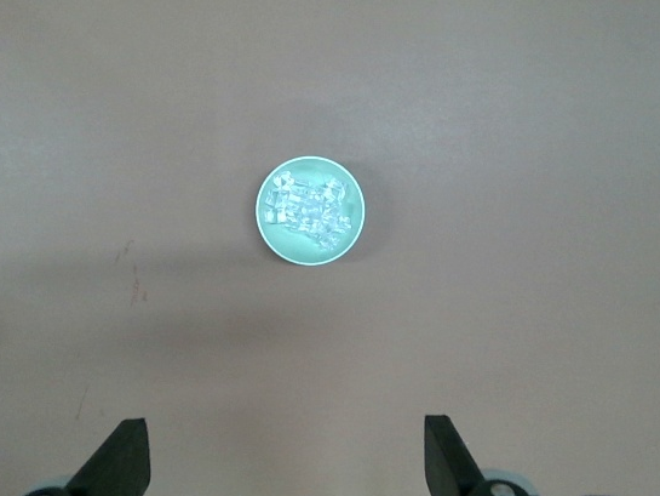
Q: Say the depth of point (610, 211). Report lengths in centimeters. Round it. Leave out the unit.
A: 64
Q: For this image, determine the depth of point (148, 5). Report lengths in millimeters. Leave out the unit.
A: 592
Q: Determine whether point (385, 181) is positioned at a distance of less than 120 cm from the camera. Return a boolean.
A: true
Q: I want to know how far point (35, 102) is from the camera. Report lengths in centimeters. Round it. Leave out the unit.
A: 61
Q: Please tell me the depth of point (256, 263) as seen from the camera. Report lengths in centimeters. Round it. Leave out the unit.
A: 64
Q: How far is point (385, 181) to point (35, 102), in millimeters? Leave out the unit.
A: 476
